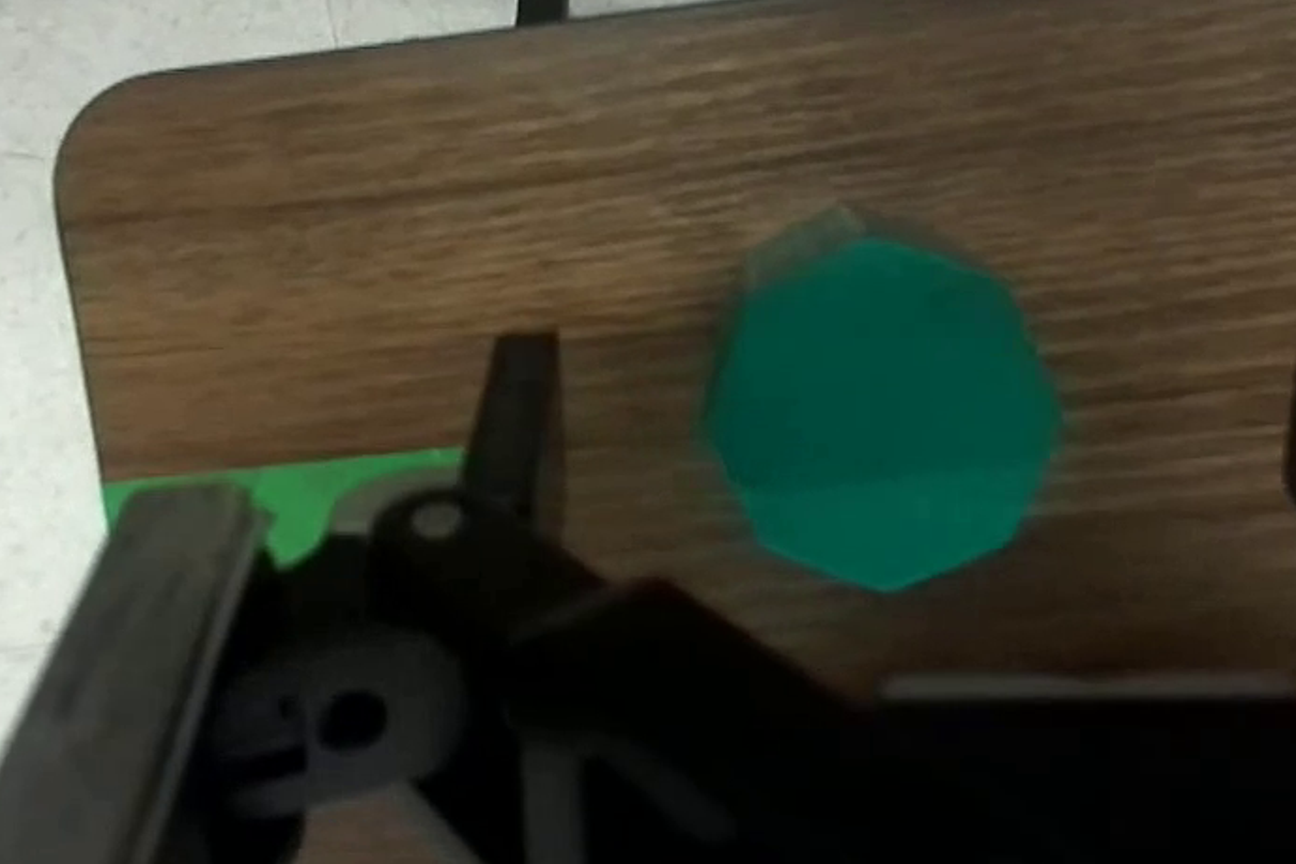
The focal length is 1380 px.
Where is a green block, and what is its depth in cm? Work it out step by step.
Position in the image: (885, 412)
Opposite edges: (719, 347), (1045, 477)
Size in pixels = sqrt((1045 - 719)**2 + (477 - 347)**2) = 351 px
True size ~ 3.7 cm
Distance from the camera = focal length * true size / size in pixels = 1380 * 3.7 / 351 = 14.5 cm
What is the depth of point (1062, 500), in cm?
19.6
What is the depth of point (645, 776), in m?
0.084
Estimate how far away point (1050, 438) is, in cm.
14.4
